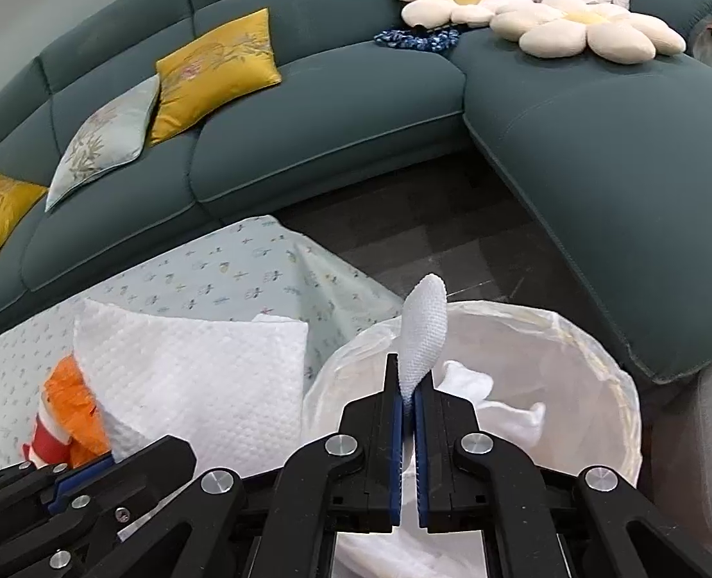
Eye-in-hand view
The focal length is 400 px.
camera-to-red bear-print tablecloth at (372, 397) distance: not in the image
